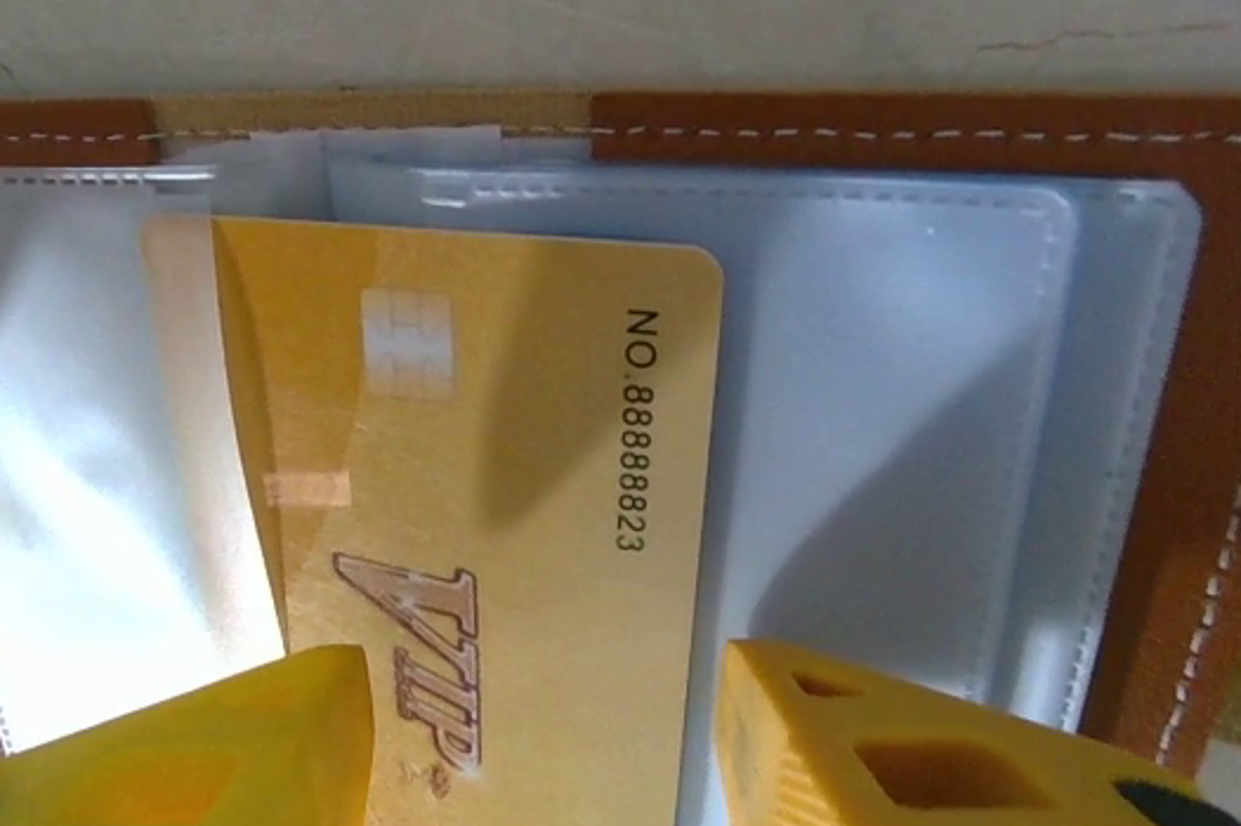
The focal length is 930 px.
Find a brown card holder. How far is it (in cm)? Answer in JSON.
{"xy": [1216, 477], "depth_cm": 8.0}
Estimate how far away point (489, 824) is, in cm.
10.9
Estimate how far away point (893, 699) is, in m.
0.075
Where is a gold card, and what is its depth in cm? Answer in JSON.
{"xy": [473, 414], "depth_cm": 8.9}
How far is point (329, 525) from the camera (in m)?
0.099
